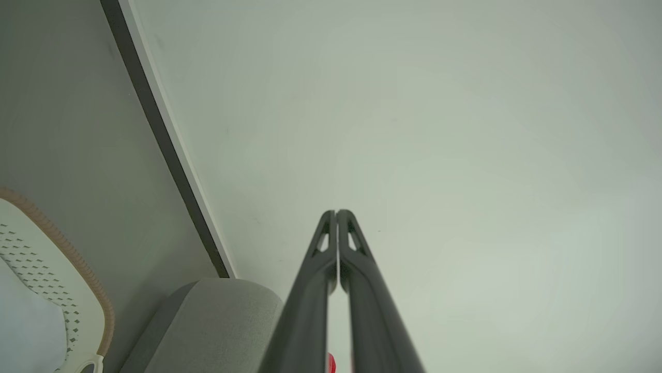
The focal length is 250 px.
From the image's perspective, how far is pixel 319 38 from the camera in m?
0.511

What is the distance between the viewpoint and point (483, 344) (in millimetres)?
1142

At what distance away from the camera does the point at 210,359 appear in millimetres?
509

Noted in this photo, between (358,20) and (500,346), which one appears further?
(500,346)

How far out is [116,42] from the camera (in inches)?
20.52

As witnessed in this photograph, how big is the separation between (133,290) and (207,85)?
1.665 ft

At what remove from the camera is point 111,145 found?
1.700 ft

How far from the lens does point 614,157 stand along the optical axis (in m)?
0.608

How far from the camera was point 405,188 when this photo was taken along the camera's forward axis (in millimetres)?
703

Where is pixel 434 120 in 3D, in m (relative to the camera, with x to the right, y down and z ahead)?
(0.243, -0.183, 0.595)

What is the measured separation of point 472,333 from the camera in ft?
3.608

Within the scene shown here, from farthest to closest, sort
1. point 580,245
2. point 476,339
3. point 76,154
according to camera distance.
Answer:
1. point 476,339
2. point 580,245
3. point 76,154

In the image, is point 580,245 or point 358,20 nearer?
point 358,20

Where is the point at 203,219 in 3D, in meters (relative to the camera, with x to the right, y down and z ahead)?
(-0.408, 0.068, 0.793)

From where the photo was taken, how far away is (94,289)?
34.7 cm

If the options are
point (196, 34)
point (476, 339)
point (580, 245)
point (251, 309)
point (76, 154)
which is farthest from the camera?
point (476, 339)

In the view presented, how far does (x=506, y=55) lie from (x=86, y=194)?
2.903 ft

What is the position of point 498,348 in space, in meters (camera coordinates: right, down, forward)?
(0.787, 0.714, 1.160)

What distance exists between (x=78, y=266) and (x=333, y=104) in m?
0.533

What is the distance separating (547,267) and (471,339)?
50.9 centimetres

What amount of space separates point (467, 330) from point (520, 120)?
0.924 m

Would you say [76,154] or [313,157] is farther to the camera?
[313,157]

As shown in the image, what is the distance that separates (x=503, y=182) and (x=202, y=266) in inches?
38.01
